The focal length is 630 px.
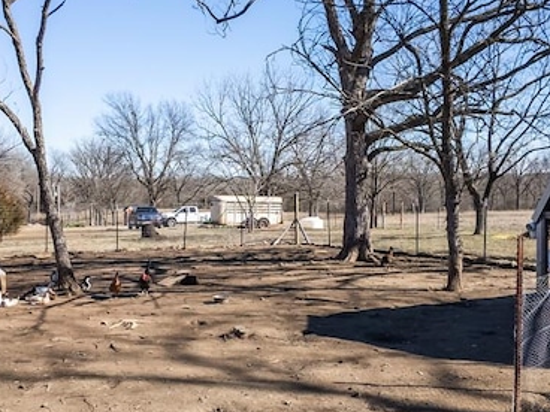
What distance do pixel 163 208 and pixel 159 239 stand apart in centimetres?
4021

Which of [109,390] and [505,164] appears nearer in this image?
[109,390]

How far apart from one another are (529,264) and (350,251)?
547 cm

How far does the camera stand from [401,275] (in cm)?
1638

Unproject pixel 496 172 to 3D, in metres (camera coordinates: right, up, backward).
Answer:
(10.47, 1.58, -29.88)

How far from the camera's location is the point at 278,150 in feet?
143

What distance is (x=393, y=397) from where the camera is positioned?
6.54 m

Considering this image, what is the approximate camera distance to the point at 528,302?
10.8 meters

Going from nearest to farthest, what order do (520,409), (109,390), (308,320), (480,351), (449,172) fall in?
1. (520,409)
2. (109,390)
3. (480,351)
4. (308,320)
5. (449,172)

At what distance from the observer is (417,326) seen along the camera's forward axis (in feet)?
33.1

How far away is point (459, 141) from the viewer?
15557 mm

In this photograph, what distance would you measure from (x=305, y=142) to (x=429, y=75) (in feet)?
90.2

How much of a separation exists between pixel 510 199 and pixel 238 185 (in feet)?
133

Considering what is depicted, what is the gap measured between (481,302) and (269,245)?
1562 centimetres

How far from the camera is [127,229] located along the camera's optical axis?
152 feet

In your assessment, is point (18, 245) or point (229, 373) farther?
point (18, 245)

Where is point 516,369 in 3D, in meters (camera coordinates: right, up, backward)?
(2.05, -1.39, -5.35)

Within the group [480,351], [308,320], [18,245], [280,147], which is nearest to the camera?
[480,351]

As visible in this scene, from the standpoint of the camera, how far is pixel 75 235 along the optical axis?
39.7 meters

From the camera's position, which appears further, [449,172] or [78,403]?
[449,172]

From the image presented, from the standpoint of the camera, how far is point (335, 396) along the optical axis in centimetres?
658

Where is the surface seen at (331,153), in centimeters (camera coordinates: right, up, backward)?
(373, 352, -4213)

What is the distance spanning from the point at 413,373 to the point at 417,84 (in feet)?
33.5
